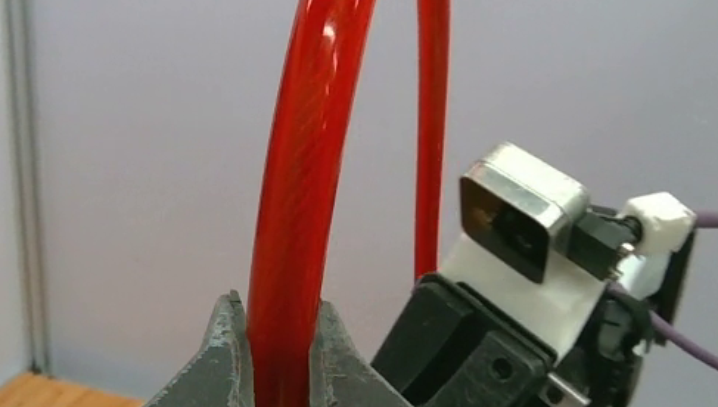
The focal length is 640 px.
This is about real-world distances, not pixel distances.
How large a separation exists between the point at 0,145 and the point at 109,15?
0.828 feet

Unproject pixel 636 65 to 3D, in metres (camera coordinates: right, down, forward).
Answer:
(0.300, -0.150, 0.738)

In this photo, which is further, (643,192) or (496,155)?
(643,192)

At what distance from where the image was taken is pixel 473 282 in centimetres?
26.1

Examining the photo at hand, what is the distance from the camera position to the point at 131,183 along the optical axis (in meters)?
0.91

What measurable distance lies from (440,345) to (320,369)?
14.5 centimetres

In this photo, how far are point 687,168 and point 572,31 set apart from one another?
7.84 inches

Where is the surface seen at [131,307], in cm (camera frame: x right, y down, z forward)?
(-35.5, 16.2, 95.8)

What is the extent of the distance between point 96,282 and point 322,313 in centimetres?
92.6

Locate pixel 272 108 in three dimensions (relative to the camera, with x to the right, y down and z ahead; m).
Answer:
(-0.116, -0.124, 0.839)

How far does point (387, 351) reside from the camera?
0.25 meters

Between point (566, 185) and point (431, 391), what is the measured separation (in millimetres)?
91

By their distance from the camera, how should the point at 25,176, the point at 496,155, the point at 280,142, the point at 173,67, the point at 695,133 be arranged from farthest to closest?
the point at 25,176 > the point at 173,67 > the point at 695,133 > the point at 496,155 > the point at 280,142

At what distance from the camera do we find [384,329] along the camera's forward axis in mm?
877

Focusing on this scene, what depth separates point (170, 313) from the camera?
944 mm

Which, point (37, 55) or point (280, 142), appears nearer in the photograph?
point (280, 142)

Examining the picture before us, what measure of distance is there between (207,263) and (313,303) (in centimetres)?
83.4

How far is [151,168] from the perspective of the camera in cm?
89.8

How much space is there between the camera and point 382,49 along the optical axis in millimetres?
794

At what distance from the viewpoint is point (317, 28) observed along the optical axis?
10.1 cm

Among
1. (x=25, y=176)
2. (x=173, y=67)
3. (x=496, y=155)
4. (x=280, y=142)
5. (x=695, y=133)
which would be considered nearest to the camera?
(x=280, y=142)

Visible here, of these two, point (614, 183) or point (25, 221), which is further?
point (25, 221)

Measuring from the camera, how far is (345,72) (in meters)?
0.10
